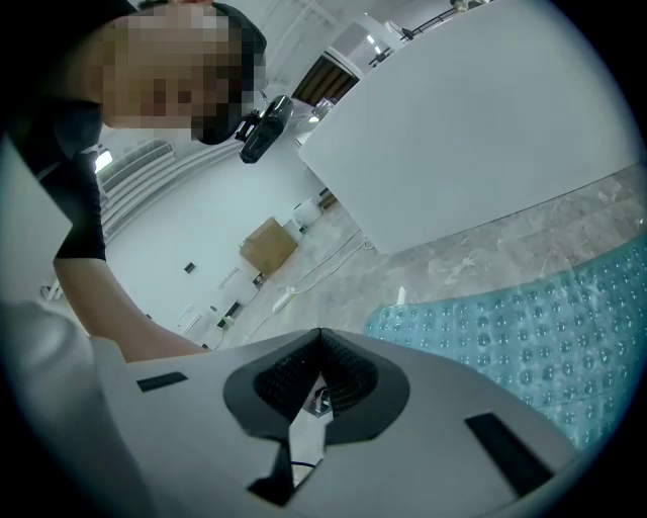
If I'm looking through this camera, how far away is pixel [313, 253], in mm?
Around 1520 millimetres

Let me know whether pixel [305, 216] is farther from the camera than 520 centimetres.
No

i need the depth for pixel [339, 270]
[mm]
Around 890 millimetres

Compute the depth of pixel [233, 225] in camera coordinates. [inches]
Around 106.1 inches

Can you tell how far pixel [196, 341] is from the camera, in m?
Around 1.407 metres

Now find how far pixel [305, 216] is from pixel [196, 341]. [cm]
Around 298.3 centimetres

